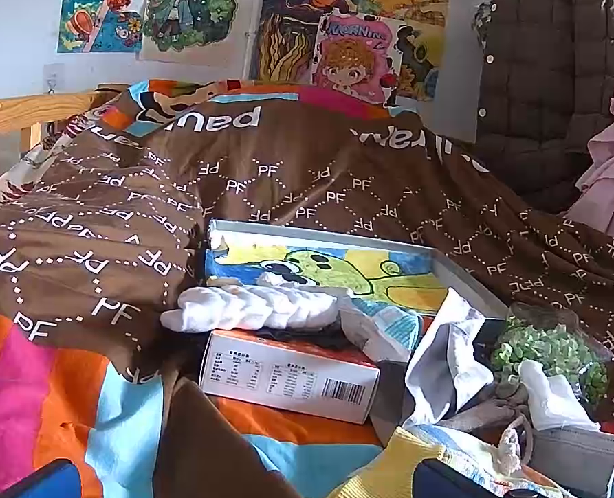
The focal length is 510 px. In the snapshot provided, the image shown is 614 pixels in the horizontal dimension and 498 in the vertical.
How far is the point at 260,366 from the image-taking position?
36.1 centimetres

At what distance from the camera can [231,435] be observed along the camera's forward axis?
11.72 inches

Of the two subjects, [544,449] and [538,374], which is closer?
[544,449]

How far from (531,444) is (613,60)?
90.6 centimetres

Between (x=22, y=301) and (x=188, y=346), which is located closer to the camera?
(x=22, y=301)

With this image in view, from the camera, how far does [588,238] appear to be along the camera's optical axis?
76.9 centimetres

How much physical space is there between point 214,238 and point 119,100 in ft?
2.165

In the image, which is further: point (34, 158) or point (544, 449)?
point (34, 158)

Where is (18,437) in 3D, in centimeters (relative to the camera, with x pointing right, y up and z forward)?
(-15.1, -9.4, 22.5)

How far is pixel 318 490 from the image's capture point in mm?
293

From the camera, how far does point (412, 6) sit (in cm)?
135.9

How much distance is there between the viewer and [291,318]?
38.2cm

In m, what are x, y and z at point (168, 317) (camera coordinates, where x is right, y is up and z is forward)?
(-0.101, -0.049, 0.364)

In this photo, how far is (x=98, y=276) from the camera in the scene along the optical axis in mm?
415

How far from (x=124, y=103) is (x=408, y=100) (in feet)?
2.556

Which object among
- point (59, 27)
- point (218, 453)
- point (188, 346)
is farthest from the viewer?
point (59, 27)

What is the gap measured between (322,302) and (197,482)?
6.68 inches

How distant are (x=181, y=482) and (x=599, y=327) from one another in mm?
566

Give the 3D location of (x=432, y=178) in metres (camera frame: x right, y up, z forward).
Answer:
(0.236, 0.137, 0.952)

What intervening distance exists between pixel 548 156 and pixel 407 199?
374 millimetres

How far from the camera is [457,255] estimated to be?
0.829m

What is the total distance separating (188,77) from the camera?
4.485ft

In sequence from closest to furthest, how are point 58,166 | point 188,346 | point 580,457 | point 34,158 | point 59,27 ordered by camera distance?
1. point 580,457
2. point 188,346
3. point 58,166
4. point 34,158
5. point 59,27
